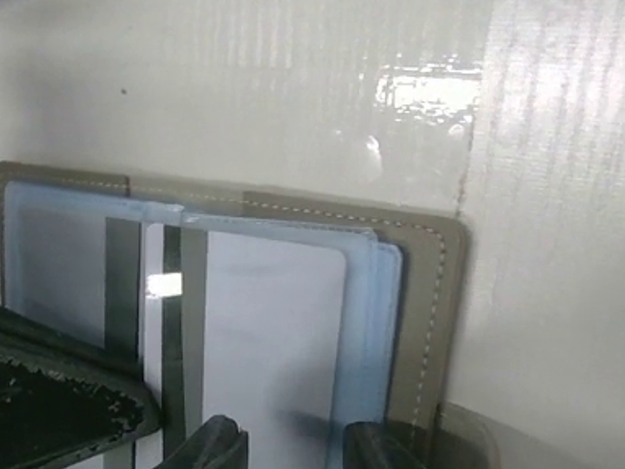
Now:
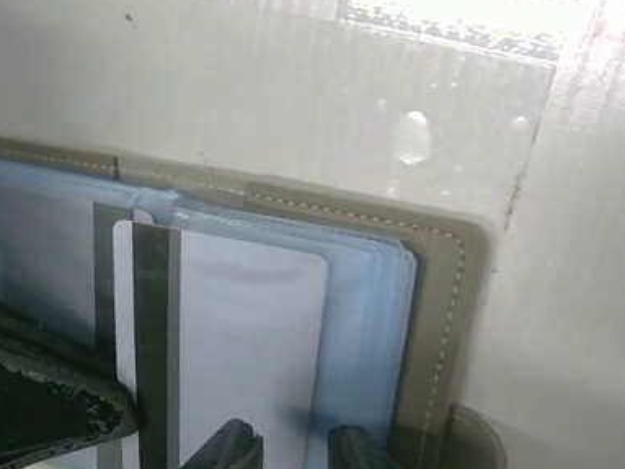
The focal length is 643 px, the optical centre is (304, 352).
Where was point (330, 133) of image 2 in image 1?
[295, 166]
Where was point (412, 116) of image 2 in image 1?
[364, 141]
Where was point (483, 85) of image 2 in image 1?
[421, 104]
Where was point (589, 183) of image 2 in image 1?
[525, 178]
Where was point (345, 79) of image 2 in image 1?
[303, 116]
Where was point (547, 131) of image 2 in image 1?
[481, 136]
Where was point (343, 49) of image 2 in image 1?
[300, 91]
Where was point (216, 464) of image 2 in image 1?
on the gripper
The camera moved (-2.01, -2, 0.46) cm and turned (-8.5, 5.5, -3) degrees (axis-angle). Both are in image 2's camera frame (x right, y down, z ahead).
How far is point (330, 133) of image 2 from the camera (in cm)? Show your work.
Same point in image 1: (295, 166)
Lens distortion: small
Without the rotation = (295, 166) rotated by (8.5, -5.5, 3) degrees = (244, 54)
Parallax in x = 244 - 330 = -86 px
Pixels from centre = 244 - 304 = -60 px
Depth = (focal length * move right - pixels from centre * move ahead) / parallax = (643 * (-2.01) - (-60) * 0.46) / (-86) = (-1292.43 - (-27.6)) / (-86) = -1264.83 / (-86) = 14.7 cm
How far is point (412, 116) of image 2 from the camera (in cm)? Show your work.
Same point in image 1: (364, 141)
Lens distortion: small
Without the rotation = (364, 141) rotated by (8.5, -5.5, 3) degrees = (318, 33)
Parallax in x = 318 - 412 = -94 px
Pixels from centre = 318 - 304 = 14 px
Depth = (focal length * move right - pixels from centre * move ahead) / parallax = (643 * (-2.01) - 14 * 0.46) / (-94) = (-1292.43 - 6.44) / (-94) = -1298.87 / (-94) = 13.8 cm
